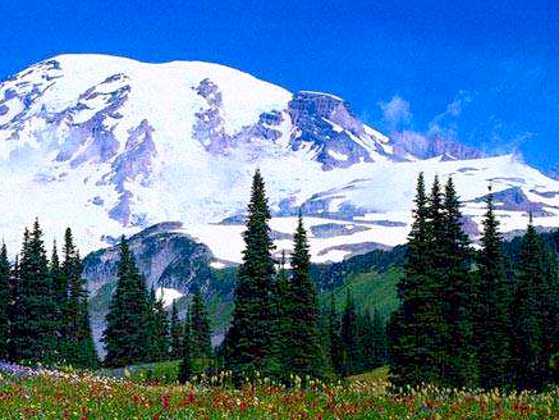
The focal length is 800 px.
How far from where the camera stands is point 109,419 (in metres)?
11.8

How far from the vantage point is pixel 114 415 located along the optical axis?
39.6ft

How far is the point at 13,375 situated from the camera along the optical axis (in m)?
17.0

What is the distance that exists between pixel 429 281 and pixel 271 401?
1891 inches

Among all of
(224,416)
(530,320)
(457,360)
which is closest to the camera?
(224,416)

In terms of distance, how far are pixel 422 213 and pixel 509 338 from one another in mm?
19173

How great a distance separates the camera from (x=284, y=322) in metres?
66.4

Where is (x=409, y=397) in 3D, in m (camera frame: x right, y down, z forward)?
(2.43, 3.56, 15.42)

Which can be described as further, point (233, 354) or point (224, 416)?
point (233, 354)

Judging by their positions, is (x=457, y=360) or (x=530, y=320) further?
(x=530, y=320)

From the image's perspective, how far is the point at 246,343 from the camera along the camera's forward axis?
65.3 metres

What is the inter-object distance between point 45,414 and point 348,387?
6.92 m

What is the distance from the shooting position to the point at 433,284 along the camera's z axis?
6094 cm

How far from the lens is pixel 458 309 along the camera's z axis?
61.6 meters

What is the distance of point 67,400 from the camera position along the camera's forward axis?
13370mm

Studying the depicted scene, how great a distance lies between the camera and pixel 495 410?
1361 centimetres

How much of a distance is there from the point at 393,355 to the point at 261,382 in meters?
46.8

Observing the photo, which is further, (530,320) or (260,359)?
(530,320)

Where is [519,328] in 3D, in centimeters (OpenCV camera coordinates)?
(2366, 1187, 8268)

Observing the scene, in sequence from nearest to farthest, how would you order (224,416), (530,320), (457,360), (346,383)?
(224,416) → (346,383) → (457,360) → (530,320)

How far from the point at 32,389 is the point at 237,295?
53397 mm

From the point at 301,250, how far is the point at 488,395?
5313 cm

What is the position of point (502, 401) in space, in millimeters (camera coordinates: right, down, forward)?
(3971, 3471, 14914)
